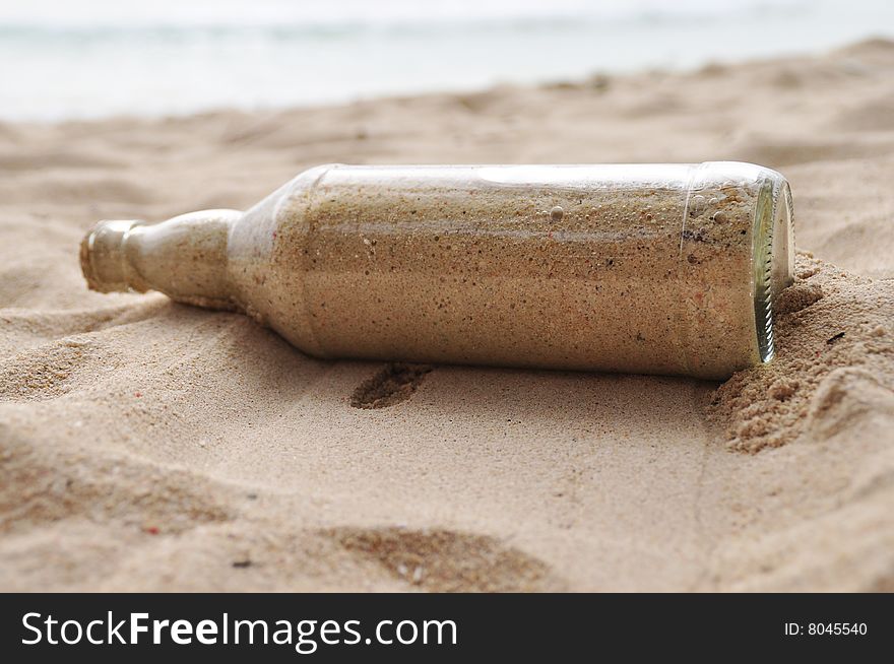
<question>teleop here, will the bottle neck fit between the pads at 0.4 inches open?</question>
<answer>No</answer>
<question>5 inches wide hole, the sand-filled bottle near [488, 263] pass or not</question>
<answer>Yes</answer>
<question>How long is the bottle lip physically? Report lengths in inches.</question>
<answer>~1.0 inches</answer>
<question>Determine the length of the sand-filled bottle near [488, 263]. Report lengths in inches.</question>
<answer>~8.6 inches</answer>
